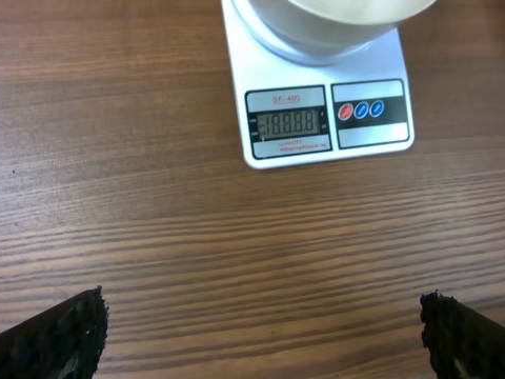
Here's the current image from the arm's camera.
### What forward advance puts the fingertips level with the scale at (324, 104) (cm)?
21.6 centimetres.

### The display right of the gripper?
Yes.

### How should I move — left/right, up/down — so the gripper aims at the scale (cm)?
4.4 centimetres right / 1.1 centimetres up.

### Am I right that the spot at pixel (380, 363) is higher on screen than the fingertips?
No.

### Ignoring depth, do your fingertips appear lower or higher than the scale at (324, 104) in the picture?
Lower.

